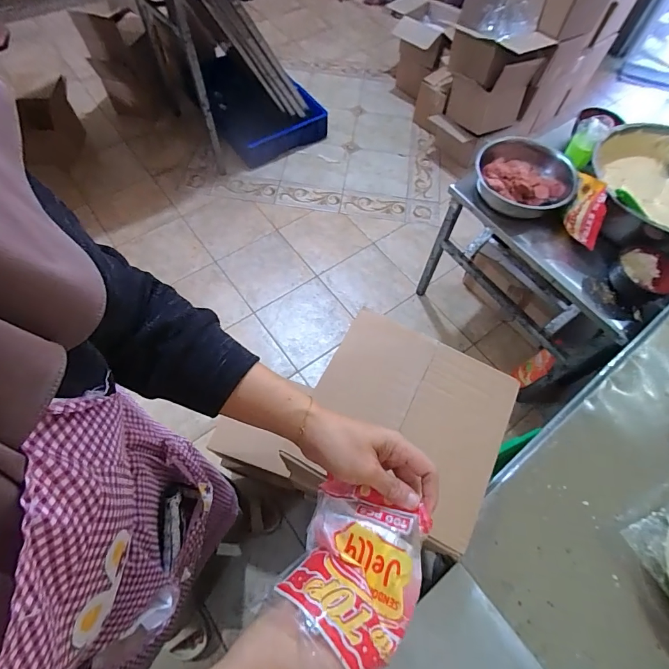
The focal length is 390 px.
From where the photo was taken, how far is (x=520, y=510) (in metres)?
0.571

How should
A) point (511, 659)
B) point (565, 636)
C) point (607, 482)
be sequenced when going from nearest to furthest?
point (511, 659), point (565, 636), point (607, 482)

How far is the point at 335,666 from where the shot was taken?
26.0 centimetres

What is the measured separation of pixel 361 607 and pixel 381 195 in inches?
72.86

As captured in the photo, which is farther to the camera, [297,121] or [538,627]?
[297,121]

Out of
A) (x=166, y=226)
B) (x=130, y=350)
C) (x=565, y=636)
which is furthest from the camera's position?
(x=166, y=226)

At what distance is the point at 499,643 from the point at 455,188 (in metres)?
1.014

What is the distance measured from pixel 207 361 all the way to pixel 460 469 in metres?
0.310

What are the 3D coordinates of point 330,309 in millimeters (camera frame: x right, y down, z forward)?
(-14, -99, 1561)

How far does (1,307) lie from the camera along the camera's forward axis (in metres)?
0.162

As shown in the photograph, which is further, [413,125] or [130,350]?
[413,125]

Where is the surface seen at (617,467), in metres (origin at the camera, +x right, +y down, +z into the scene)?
(0.453, 0.212, 0.621)

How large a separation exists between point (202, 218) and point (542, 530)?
67.55 inches

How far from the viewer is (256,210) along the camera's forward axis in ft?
5.912

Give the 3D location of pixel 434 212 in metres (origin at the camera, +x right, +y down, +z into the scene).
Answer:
(0.471, -0.573, 1.828)

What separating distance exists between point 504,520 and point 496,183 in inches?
32.13

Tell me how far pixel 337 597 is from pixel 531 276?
1096 mm

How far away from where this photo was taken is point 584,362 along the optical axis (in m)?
1.066

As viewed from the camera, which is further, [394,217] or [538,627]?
[394,217]

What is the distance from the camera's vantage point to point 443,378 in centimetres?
49.4

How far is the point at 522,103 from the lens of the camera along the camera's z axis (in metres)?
1.792

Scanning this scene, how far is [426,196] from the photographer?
1864 millimetres

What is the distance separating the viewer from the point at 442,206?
6.000 ft
